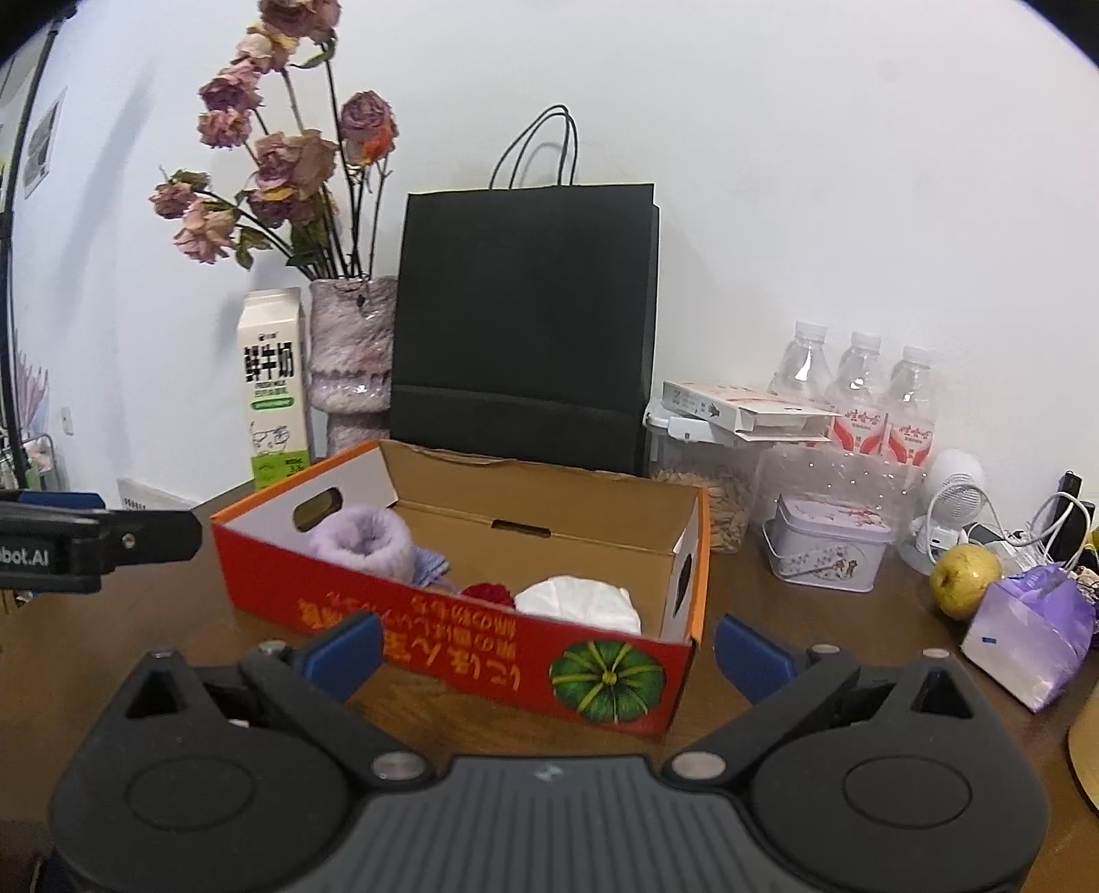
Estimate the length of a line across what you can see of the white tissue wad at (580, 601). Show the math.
Physical size: about 7.6 cm
Edges: (523, 590), (637, 613)
Size in pixels = sqrt((637 - 523)^2 + (613 - 590)^2) = 116 px
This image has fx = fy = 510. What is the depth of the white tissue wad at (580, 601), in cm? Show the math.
Depth = focal length * physical size / size in pixels = 510 * 7.6 / 116 = 33.4 cm
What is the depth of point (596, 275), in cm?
40.2
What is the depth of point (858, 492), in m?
0.454
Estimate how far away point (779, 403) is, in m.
0.401
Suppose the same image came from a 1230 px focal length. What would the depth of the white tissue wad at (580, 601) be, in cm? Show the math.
Depth = focal length * physical size / size in pixels = 1230 * 7.6 / 116 = 80.6 cm
